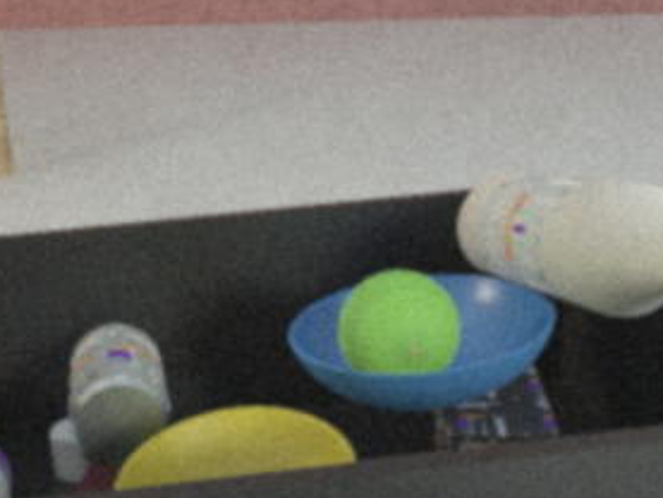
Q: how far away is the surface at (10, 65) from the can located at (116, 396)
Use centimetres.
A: 228.1
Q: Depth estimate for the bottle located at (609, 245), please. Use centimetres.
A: 59.0
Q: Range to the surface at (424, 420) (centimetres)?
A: 83.3
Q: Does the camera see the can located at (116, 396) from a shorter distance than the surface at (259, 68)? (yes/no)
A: yes
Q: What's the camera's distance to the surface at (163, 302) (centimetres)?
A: 80.0
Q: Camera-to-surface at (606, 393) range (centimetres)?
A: 81.9
